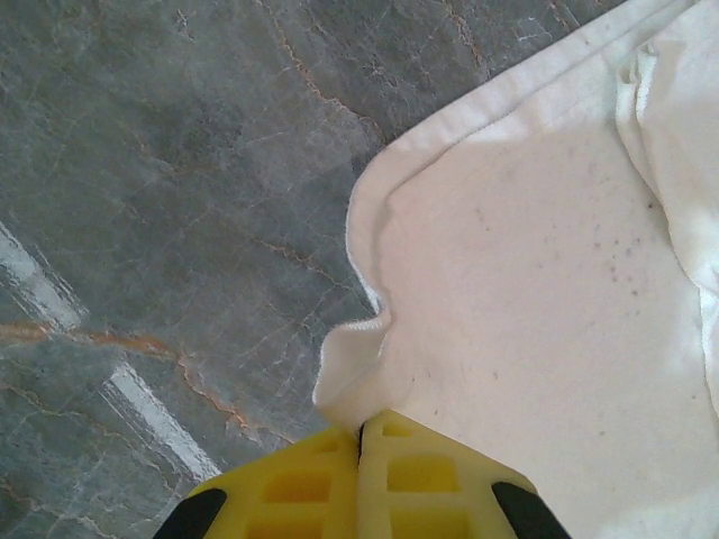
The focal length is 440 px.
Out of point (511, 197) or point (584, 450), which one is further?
point (584, 450)

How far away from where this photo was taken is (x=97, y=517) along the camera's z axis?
0.588 feet

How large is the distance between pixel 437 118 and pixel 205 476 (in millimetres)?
180

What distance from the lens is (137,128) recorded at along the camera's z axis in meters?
0.145

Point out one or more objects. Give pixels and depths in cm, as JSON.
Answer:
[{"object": "t-shirt", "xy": [539, 271], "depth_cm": 21.5}]

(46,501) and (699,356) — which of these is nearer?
(46,501)

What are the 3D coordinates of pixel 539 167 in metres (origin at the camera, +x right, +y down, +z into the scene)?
(0.084, -0.046, 0.198)

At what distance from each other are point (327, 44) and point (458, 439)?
0.192 metres

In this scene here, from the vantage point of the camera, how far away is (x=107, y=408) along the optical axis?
168 mm

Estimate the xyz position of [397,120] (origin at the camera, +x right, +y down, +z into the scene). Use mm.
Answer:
(17, -58, 172)

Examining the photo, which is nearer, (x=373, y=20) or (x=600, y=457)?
(x=373, y=20)

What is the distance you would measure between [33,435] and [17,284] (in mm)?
59

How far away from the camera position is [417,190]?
0.182 m

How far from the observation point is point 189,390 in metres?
0.176

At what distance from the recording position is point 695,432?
297 mm

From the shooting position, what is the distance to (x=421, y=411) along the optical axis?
0.205m

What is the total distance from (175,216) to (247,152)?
0.112 ft

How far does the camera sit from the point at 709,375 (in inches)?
11.18
